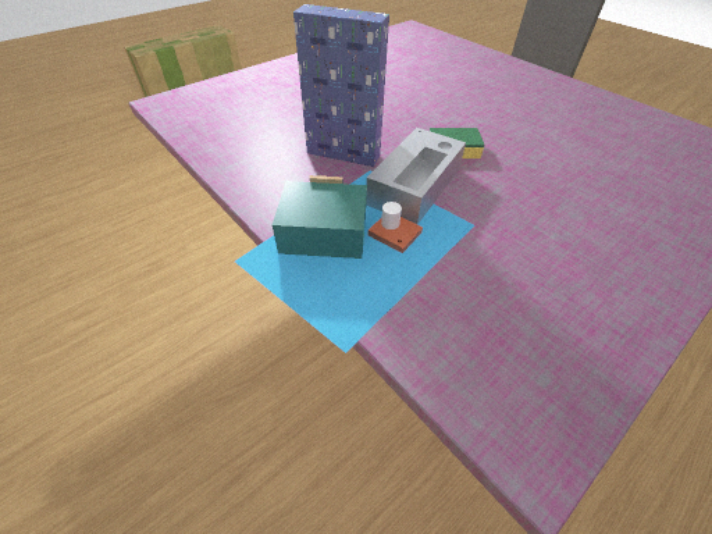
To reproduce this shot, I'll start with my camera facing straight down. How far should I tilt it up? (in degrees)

41

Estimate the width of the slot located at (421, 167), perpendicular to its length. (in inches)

1.7

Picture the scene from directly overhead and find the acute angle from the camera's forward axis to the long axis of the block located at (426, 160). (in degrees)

31

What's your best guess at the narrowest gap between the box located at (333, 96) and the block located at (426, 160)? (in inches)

1.7

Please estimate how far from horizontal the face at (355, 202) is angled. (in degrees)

0

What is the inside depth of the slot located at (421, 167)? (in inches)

1.0

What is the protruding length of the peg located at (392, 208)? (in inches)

1.3

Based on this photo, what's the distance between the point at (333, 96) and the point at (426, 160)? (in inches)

7.9

